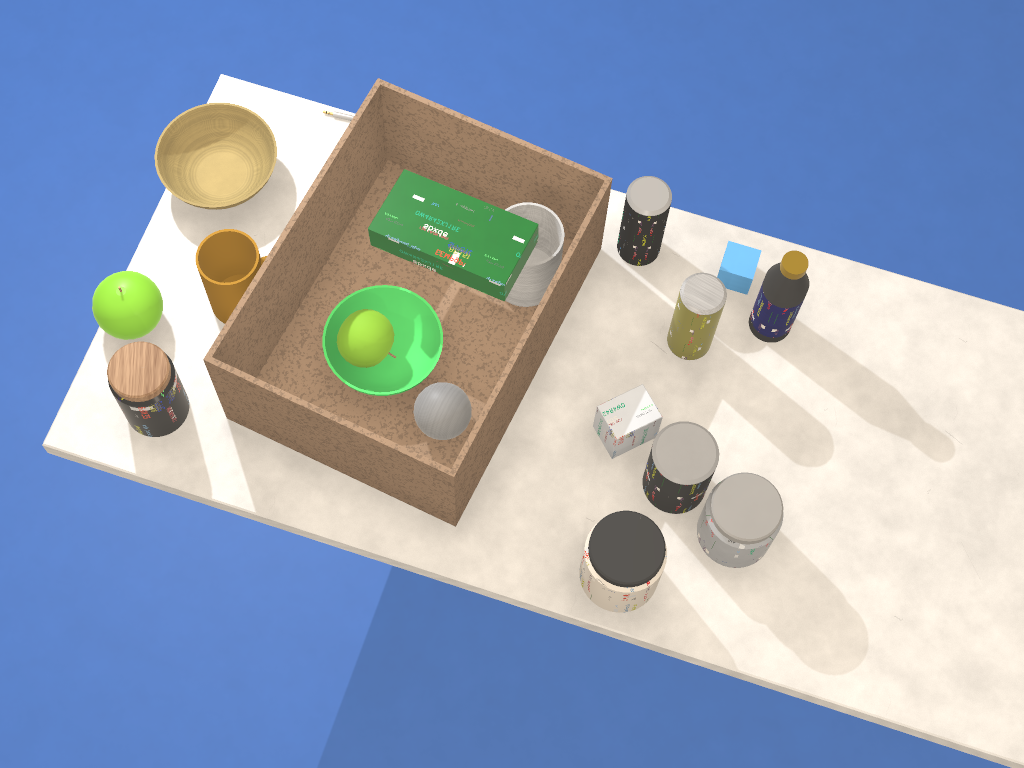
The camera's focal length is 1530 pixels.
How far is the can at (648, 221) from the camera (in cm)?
177.3
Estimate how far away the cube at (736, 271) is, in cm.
183.6
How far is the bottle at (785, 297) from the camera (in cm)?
173.9
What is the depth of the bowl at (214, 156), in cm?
185.9
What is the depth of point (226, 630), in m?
2.477
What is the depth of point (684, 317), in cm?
173.9
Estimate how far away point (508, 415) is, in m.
1.760
